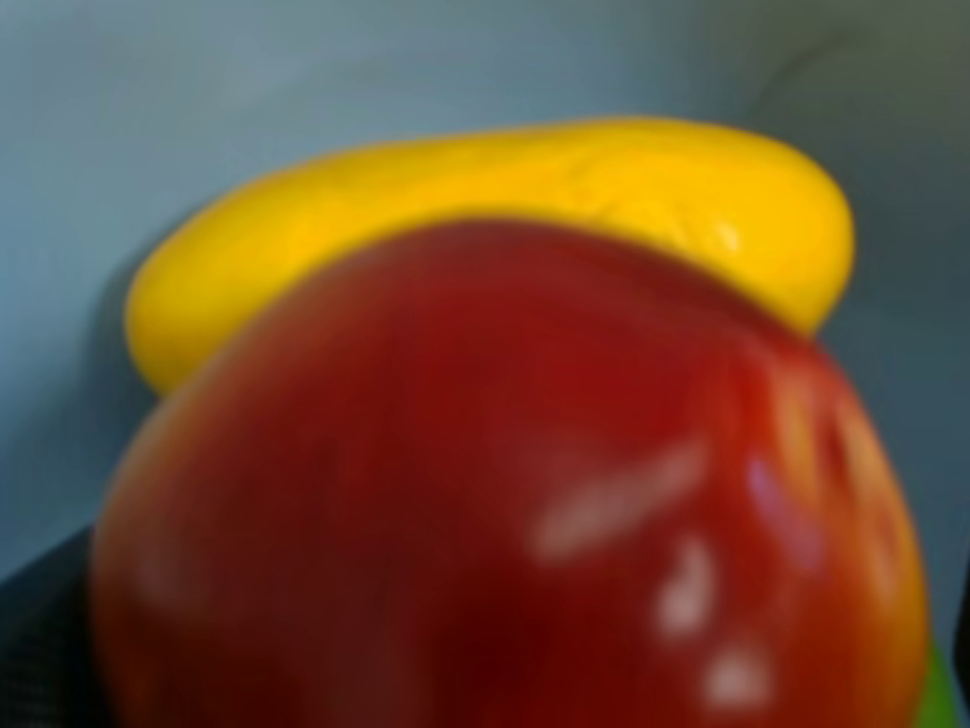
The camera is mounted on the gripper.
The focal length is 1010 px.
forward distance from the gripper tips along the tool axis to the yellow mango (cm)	6
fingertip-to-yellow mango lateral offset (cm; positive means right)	3
